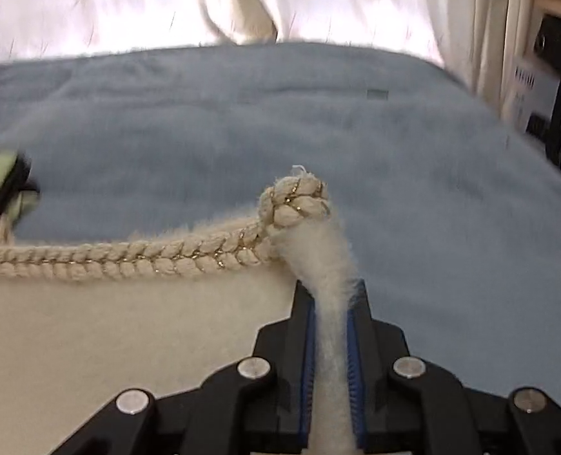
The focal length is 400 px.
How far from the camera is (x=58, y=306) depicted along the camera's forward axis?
6.12 inches

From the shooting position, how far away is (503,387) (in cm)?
27.0

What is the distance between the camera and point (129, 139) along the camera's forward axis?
0.587m

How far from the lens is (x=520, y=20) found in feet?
3.008

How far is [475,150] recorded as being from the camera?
22.00 inches

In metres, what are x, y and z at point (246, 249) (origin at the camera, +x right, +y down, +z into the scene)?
(-0.014, 0.009, 0.165)

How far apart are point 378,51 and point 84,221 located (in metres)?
0.865

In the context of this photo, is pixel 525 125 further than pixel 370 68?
Yes

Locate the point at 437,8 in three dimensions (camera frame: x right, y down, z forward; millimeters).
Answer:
(444, -634, 948)

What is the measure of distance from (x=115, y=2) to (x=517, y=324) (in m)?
1.277

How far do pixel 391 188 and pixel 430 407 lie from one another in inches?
17.81

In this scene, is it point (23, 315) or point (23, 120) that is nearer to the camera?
point (23, 315)

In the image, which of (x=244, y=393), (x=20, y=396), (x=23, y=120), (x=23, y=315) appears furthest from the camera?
(x=23, y=120)

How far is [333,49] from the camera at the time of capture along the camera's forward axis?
0.957m

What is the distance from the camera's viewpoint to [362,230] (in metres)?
0.435

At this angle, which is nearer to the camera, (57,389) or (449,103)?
(57,389)

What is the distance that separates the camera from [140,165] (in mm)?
538

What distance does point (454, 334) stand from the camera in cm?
31.8

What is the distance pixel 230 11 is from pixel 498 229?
37.76 inches

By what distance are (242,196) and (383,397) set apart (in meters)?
0.428

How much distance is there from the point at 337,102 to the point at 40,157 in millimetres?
532

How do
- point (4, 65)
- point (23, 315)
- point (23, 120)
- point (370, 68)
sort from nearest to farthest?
point (23, 315), point (23, 120), point (370, 68), point (4, 65)

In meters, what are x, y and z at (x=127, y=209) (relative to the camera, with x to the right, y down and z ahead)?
(-0.190, -0.019, 0.466)
